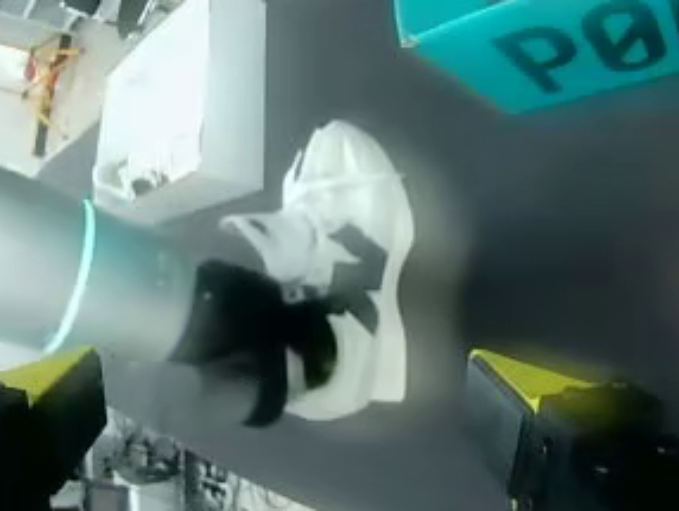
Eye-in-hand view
The camera depth at the surface at [236, 274] is 0.353 metres.
The camera depth at the teal box at [663, 13] is 0.228 metres.
The camera depth at the shoe at [347, 215] is 0.442 metres.
The camera depth at the surface at [440, 169] is 0.455 metres.
The camera depth at the surface at [673, 186] is 0.308 metres.
The camera depth at the surface at [559, 284] is 0.372 metres.
The surface at [236, 352] lies at roughly 0.349 metres from the camera.
